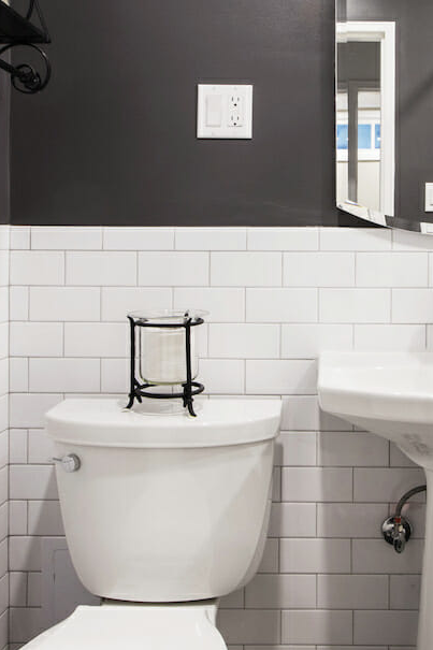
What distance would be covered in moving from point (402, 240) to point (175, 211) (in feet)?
1.61

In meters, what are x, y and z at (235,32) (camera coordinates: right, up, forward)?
(0.04, 0.63, 1.72)

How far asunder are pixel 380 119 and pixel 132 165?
543 mm

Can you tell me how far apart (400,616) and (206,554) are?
52 cm

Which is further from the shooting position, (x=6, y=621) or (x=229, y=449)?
(x=6, y=621)

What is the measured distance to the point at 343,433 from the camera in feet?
5.78

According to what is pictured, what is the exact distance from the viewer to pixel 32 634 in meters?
1.90

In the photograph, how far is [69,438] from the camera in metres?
1.56

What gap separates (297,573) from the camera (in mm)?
1806

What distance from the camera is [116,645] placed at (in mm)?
1342

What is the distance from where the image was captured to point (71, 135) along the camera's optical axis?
70.5 inches

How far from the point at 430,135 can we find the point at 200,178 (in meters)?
0.50

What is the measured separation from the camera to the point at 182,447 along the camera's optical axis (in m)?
1.52

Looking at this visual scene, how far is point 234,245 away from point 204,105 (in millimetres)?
307

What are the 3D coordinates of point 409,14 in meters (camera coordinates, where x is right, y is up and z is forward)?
(0.41, 0.66, 1.63)

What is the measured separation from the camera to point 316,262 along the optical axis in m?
1.73

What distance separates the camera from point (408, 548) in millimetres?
1769

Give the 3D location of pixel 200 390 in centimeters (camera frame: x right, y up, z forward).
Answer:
(-3, -12, 163)

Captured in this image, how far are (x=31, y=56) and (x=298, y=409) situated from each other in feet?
3.15
